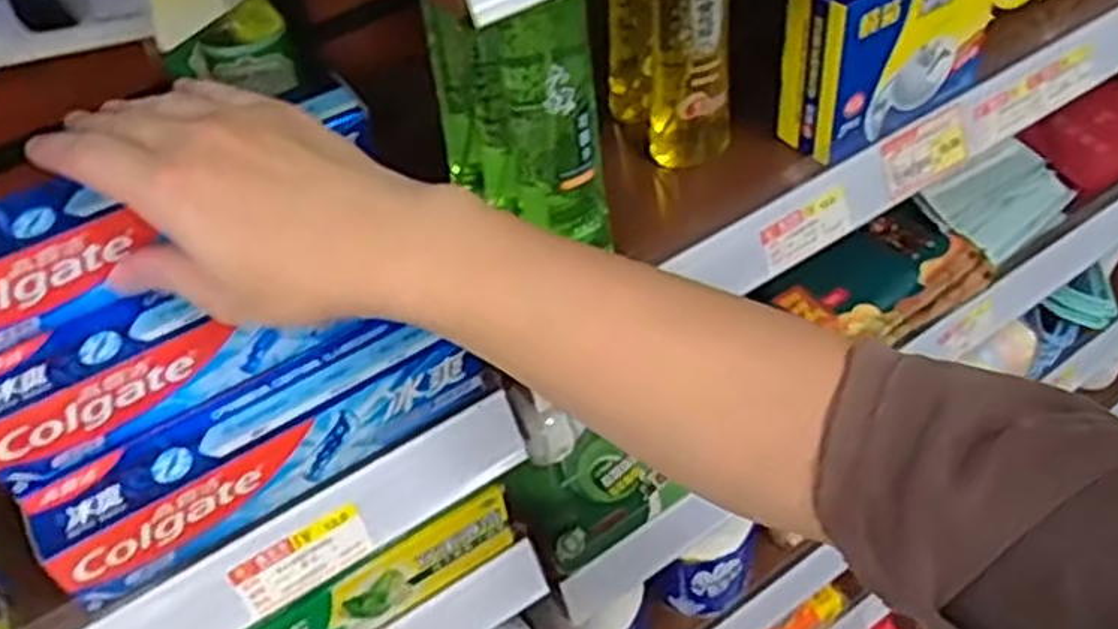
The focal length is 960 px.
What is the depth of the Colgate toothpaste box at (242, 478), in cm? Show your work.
Opposite edges: (42, 565), (464, 352)
Physical size ~ 22.1 cm
Size in pixels = sqrt((464 - 42)**2 + (565 - 352)**2) = 473 px
Distance from the camera = focal length * physical size / size in pixels = 960 * 22.1 / 473 = 44.9 cm
